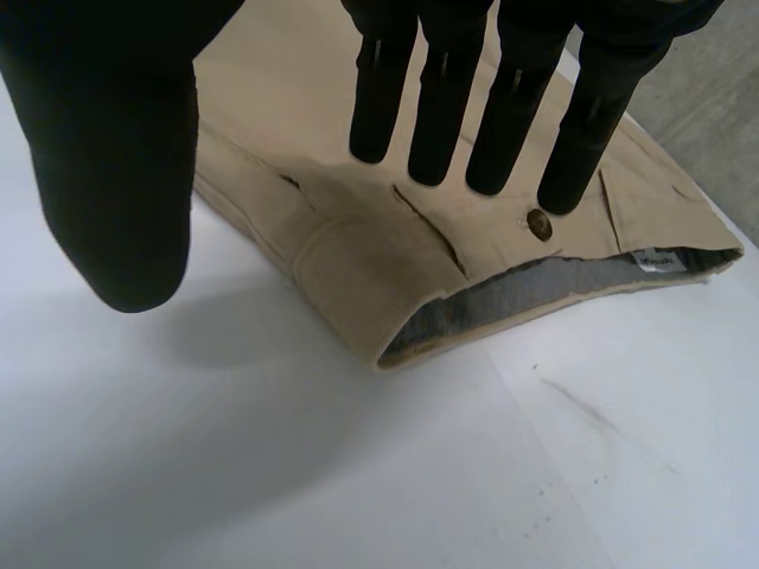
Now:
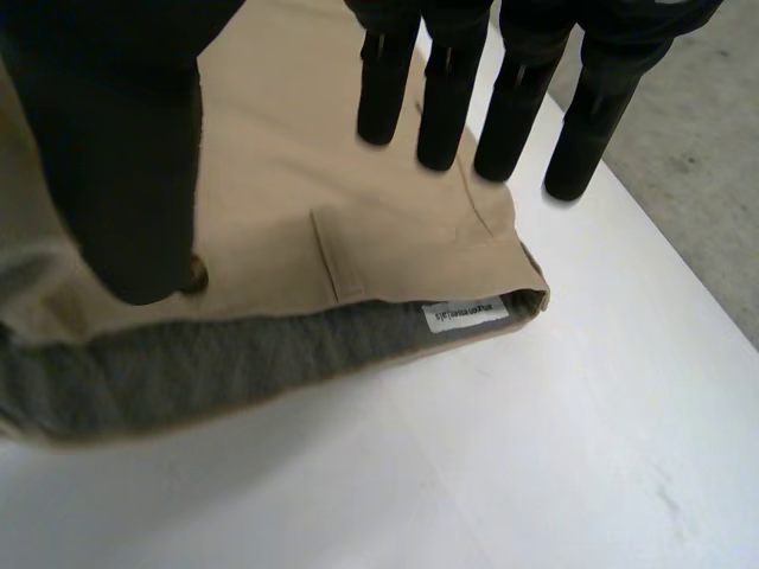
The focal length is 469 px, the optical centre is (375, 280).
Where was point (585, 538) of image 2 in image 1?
out of view
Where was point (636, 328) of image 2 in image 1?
out of view
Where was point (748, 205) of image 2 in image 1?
out of view
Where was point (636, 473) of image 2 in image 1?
out of view
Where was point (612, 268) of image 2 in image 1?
out of view
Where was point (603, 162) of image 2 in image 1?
[737, 228]
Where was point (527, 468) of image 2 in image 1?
out of view
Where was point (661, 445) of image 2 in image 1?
out of view
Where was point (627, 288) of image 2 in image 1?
out of view
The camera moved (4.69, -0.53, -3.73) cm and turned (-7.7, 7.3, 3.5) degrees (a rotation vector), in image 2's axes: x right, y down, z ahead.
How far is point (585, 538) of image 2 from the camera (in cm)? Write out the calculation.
Match in image 1: out of view, so can't triangulate
Depth by eye: about 25.0 cm
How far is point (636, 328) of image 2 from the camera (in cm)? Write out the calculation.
Match in image 1: out of view, so can't triangulate
Depth by eye: about 40.6 cm
